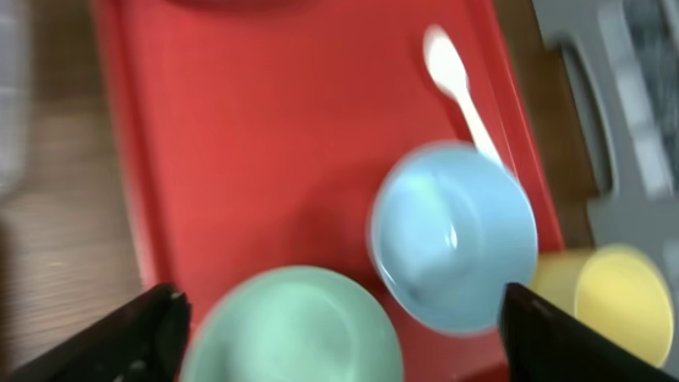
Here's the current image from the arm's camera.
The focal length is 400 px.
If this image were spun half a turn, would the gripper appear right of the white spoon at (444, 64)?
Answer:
yes
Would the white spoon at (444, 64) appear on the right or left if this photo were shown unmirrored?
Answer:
right
